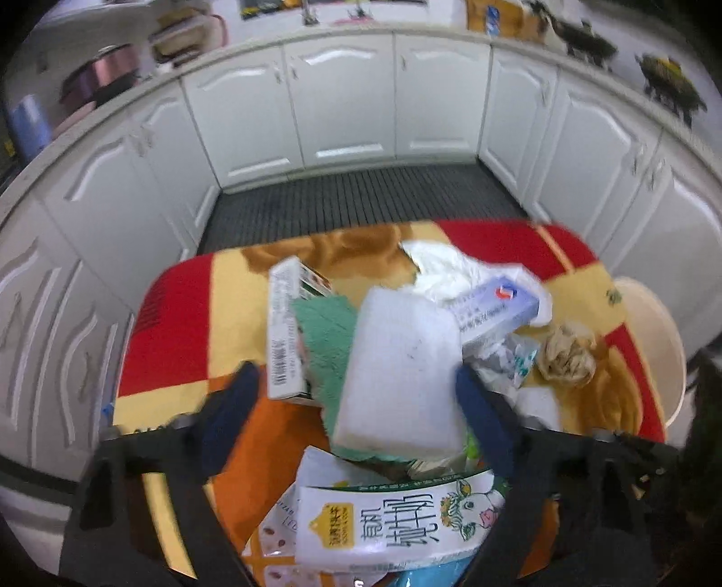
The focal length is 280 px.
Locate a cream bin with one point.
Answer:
(654, 343)

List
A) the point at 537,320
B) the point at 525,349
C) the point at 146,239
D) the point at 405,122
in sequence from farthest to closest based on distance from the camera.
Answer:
the point at 405,122
the point at 146,239
the point at 537,320
the point at 525,349

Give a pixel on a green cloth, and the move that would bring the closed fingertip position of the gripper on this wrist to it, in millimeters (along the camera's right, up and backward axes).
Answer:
[325,324], offset (-19, 17, -36)

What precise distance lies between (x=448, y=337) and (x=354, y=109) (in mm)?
1242

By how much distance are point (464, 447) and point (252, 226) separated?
1.194 m

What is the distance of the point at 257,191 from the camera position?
4.204 ft

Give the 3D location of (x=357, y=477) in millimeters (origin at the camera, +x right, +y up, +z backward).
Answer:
(0, -112, -145)

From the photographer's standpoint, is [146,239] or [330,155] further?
[330,155]

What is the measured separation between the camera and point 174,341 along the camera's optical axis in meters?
0.234

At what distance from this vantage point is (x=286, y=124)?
3.459 ft

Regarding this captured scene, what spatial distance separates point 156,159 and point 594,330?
1.150 m

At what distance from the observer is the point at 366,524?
0.100m

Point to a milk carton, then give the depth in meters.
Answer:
(396, 528), 0.097 meters

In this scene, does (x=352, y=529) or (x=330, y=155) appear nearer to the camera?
(x=352, y=529)

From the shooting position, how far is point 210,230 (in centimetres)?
113.5

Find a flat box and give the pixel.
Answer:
(284, 343)

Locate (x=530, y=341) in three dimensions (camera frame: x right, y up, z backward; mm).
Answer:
(131, -35, -179)

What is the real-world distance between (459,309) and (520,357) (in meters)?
0.060

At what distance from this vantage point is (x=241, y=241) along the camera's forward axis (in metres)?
1.072

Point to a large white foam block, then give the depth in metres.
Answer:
(401, 370), 0.122 metres

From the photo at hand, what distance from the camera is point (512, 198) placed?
1099 mm

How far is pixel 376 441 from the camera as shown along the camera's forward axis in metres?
0.101
